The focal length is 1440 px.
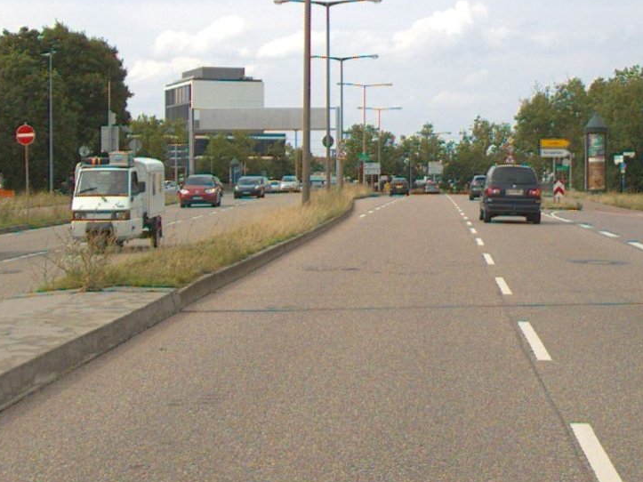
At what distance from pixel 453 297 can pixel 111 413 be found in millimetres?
8795

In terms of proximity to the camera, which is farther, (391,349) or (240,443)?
(391,349)

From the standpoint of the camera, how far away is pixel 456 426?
8737 millimetres

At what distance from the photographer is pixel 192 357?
11.6m

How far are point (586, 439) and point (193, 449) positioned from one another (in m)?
2.20

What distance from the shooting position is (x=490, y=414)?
918 centimetres

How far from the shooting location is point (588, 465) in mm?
7529

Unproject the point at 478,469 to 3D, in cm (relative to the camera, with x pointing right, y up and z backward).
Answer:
(81, -112, -744)

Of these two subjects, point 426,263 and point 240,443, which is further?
point 426,263

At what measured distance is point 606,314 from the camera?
1543 centimetres

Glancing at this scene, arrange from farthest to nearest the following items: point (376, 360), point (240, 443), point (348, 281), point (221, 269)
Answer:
point (348, 281), point (221, 269), point (376, 360), point (240, 443)

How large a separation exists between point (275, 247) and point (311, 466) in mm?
17091

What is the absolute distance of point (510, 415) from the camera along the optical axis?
901 cm

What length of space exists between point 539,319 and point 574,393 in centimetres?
498

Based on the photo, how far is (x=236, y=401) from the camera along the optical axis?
31.8 feet

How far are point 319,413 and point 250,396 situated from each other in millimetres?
842

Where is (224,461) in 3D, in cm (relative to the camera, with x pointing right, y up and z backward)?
(-50, -109, -758)

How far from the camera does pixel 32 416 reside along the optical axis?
29.2ft

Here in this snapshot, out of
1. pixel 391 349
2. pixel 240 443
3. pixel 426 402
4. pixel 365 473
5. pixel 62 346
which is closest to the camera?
pixel 365 473

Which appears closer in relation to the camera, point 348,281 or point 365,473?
point 365,473

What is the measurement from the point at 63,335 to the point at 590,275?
473 inches

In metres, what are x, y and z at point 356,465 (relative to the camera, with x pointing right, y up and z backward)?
(0.18, -1.10, -7.50)

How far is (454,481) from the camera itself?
7180mm
